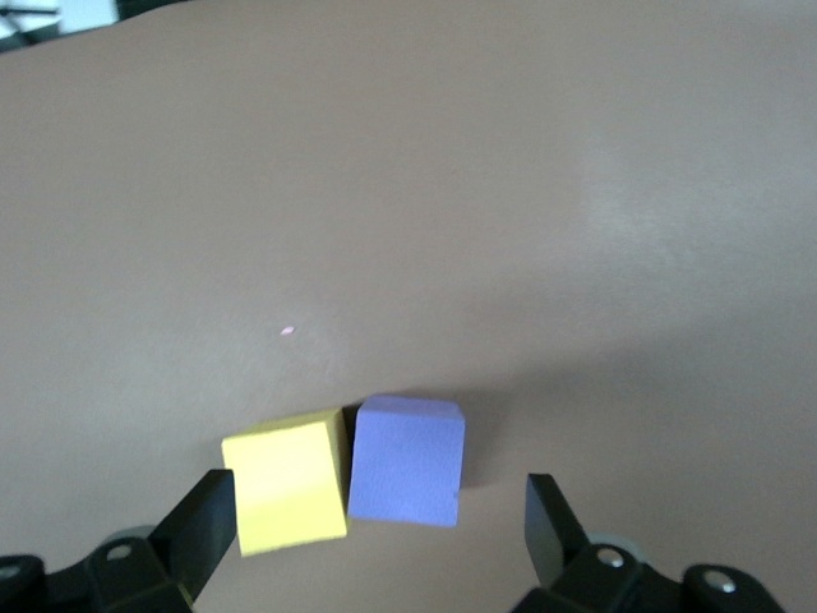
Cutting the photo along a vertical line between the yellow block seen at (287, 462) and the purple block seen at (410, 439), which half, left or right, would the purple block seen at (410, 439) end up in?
right

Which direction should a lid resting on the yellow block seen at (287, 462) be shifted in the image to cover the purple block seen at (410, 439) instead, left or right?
right

